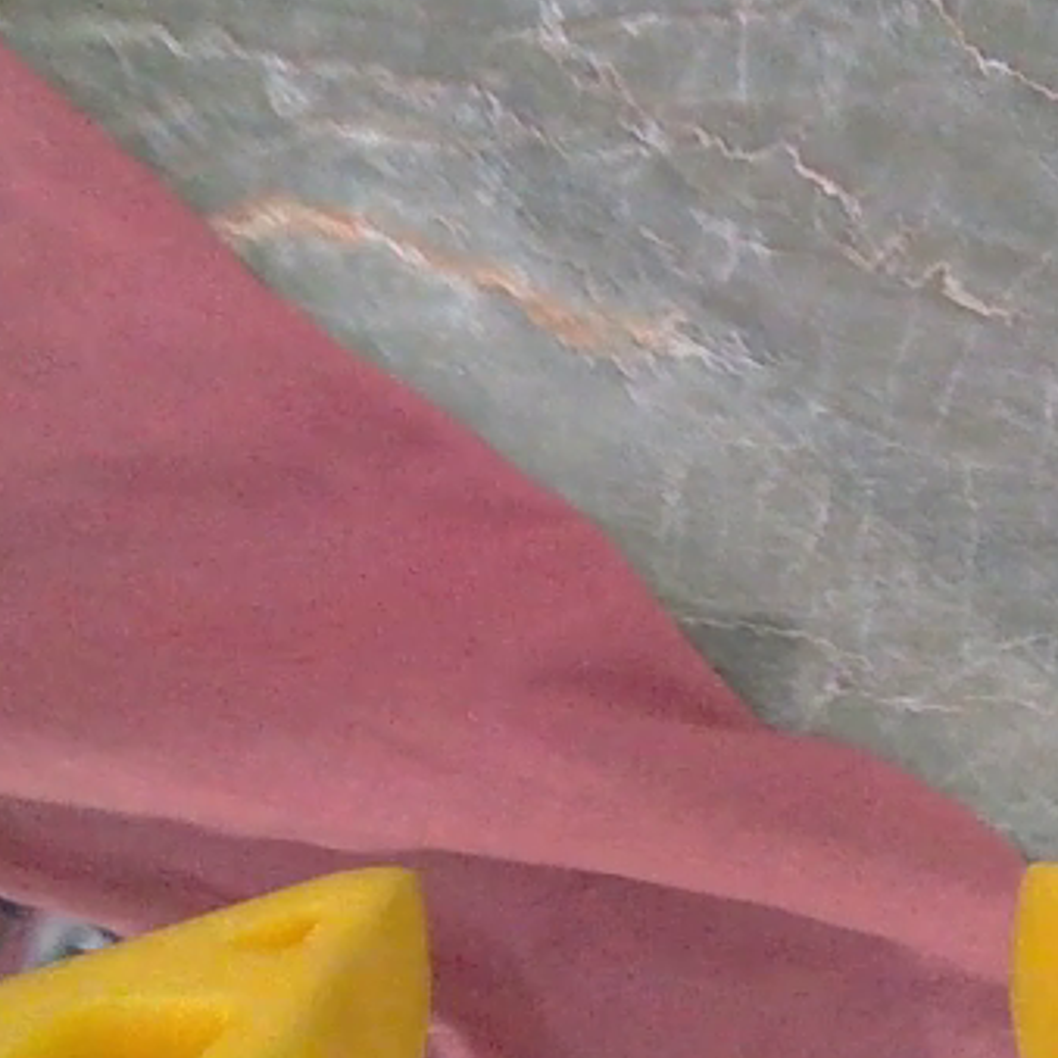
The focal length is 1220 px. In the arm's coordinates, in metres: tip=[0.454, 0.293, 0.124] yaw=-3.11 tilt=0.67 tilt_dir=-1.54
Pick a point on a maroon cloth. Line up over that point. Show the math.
Maroon cloth: pixel (123, 613)
Going straight down, the gripper lands at: (719, 826)
Gap right in the image ~ -0.095 m
Gap up in the image ~ 0.033 m
Image right, in the arm's axes = (cos(yaw), sin(yaw)) = (cos(-3.11), sin(-3.11)) = (-1.000, -0.032)
Image up, in the arm's axes = (-sin(yaw), cos(yaw)) = (0.032, -1.000)
Move = gap right * image right + gap up * image up = -0.095 * (-1.000, -0.032) + 0.033 * (0.032, -1.000) = (0.096, -0.030) m
New position = tip + move = (0.454, 0.293) + (0.096, -0.030) = (0.550, 0.263) m
Distance to move = sqrt(0.096**2 + (-0.030)**2) = 0.101 m
Lined up already (within 0.02 m)? 0.101 >= 0.02, so no
